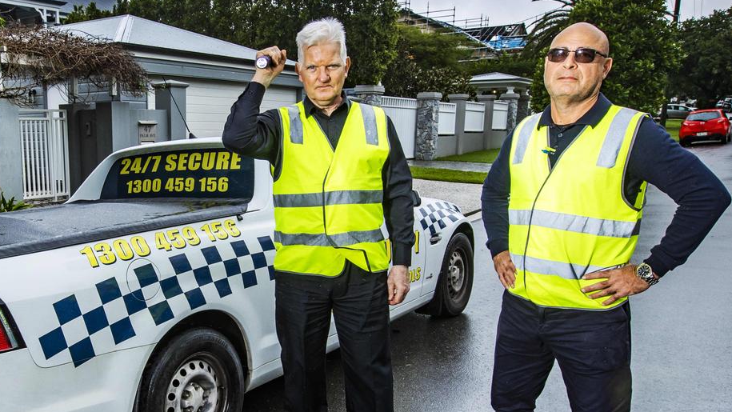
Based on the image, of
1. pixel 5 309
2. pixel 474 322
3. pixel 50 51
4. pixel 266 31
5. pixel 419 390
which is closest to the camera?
pixel 5 309

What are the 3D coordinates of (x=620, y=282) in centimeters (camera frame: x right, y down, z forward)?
(85, 26, 208)

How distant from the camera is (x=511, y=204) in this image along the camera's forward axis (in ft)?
7.65

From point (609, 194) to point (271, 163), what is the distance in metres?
1.34

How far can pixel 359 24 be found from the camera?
2793 cm

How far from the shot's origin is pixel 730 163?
17.8 meters

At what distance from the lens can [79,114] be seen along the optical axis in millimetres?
8451

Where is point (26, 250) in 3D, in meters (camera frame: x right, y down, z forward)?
(-1.23, 0.16, 2.03)

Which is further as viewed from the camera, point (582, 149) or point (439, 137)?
point (439, 137)

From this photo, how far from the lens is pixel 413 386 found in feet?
11.7

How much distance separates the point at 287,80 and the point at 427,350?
1281cm

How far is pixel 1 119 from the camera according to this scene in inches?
275

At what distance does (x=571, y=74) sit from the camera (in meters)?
2.19

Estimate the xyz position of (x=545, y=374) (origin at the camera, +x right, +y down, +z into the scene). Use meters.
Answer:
(0.67, 0.64, 2.32)

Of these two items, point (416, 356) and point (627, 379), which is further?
point (416, 356)

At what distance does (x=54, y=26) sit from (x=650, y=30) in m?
14.1

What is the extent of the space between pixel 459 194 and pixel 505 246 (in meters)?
9.55

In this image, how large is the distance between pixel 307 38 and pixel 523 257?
1.20m

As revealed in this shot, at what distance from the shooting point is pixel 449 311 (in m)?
4.72

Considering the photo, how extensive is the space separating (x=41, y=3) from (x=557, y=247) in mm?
32020

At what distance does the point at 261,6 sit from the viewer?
28.9 metres

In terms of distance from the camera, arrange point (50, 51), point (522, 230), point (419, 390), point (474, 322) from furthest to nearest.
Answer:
point (50, 51), point (474, 322), point (419, 390), point (522, 230)
